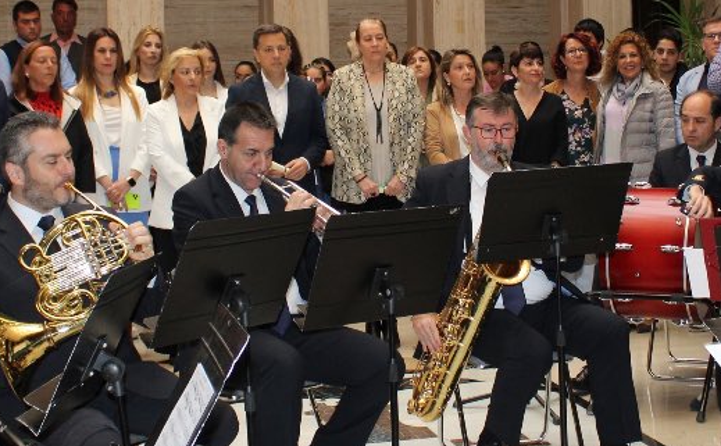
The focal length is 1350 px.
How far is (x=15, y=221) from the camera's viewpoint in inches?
170

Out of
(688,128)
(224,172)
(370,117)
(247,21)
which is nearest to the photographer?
(224,172)

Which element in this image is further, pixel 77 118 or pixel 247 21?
pixel 247 21

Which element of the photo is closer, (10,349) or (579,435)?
(10,349)

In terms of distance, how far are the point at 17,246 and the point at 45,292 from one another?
0.23m

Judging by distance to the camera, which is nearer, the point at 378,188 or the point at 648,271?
the point at 648,271

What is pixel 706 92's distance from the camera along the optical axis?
651 centimetres

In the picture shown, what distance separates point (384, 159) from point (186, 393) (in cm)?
499

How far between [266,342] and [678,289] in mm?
2025

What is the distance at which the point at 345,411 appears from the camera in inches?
198

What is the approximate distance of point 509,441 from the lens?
530 cm

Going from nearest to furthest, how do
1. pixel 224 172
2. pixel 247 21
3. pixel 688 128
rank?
pixel 224 172 → pixel 688 128 → pixel 247 21

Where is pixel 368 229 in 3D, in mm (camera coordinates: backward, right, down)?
(-4164, 27, 20)

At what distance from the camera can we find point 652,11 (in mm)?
15915

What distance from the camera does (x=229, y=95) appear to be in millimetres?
7613

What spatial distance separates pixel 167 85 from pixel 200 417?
18.3 ft

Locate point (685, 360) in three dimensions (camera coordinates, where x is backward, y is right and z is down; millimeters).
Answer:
(-7276, 1758, 743)

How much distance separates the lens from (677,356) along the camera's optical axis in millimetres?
7453

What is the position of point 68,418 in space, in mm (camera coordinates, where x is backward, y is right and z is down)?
(-4135, -870, 583)

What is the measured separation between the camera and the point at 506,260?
15.4ft

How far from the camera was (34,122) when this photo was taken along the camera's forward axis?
14.6ft

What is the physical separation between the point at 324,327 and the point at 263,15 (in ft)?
32.6

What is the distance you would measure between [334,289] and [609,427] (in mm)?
1553
